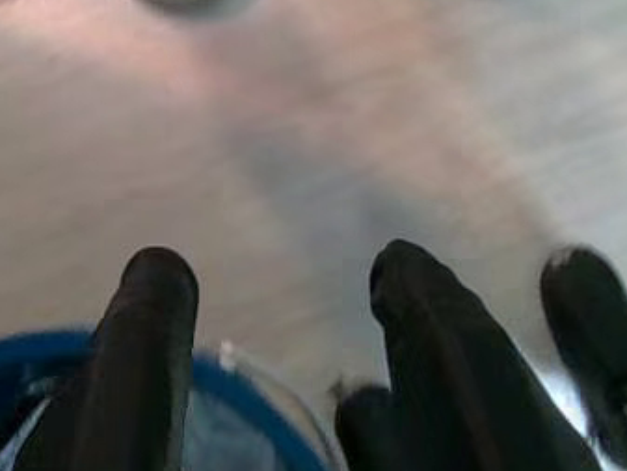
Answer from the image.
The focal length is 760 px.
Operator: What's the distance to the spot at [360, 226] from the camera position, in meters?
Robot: Approximately 0.656 m
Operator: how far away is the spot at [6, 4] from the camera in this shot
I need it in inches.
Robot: Approximately 25.7 in
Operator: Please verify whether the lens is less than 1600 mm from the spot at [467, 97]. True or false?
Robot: True
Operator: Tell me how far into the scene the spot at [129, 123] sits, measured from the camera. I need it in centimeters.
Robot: Approximately 65.0 cm
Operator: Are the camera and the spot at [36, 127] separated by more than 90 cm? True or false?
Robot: False
